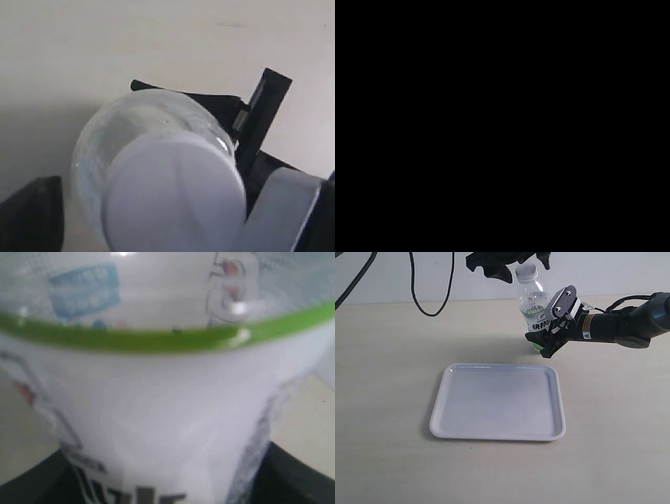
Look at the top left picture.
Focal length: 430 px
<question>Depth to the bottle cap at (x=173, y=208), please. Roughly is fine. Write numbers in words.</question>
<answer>one hundred twenty millimetres</answer>
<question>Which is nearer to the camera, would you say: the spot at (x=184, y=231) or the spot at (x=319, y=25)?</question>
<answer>the spot at (x=184, y=231)</answer>
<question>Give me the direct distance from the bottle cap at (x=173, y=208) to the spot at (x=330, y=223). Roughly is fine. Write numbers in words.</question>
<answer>forty-one millimetres</answer>
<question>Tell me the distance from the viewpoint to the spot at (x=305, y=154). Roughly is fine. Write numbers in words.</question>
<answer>four hundred millimetres</answer>
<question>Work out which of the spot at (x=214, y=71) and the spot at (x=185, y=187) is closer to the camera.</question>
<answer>the spot at (x=185, y=187)</answer>
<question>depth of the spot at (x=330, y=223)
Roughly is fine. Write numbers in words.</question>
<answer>one hundred eleven millimetres</answer>
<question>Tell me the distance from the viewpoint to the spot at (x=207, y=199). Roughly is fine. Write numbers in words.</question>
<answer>one hundred twenty-two millimetres</answer>
